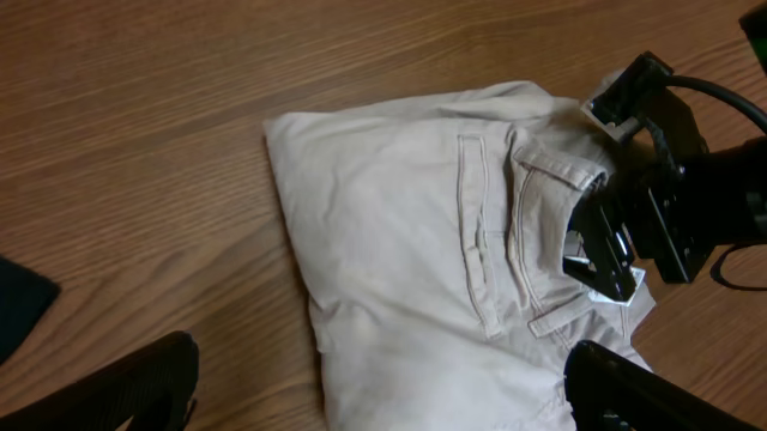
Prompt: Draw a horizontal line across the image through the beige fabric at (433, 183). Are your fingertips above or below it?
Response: below

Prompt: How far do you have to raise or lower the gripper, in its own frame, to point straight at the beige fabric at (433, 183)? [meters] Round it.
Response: 0.04 down

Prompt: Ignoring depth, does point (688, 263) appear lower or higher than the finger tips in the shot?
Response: higher

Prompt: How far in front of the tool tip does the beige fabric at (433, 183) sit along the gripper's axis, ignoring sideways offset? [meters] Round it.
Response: 0.21

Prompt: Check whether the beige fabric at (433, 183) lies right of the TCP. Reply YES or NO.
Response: YES

